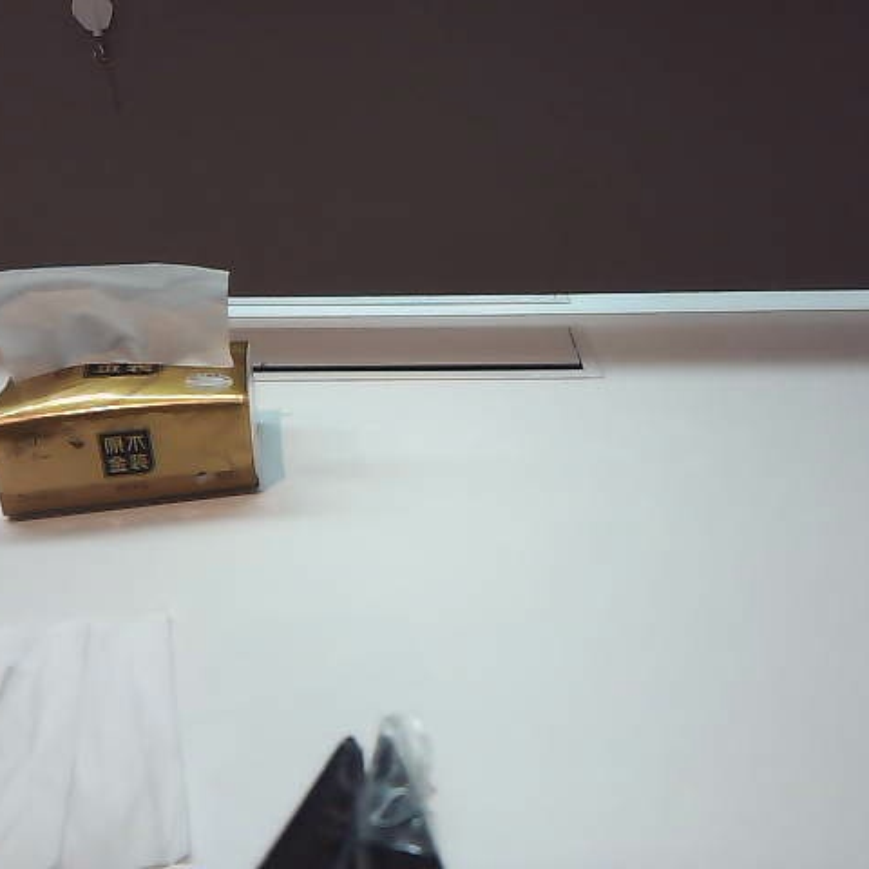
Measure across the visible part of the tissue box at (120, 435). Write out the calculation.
Physical size ≈ 7.8 cm
Edges: (112, 365), (129, 503)
Size in pixels = √((129 - 112)² + (503 - 365)²) = 139 px
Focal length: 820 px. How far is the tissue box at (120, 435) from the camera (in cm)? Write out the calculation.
Depth = focal length · physical size / size in pixels = 820 · 7.8 / 139 = 46.0 cm
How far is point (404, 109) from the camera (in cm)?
66.2
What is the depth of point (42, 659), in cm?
34.5
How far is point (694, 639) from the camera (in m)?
0.356
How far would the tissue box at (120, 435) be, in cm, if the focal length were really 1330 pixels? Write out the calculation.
Depth = focal length · physical size / size in pixels = 1330 · 7.8 / 139 = 74.6 cm
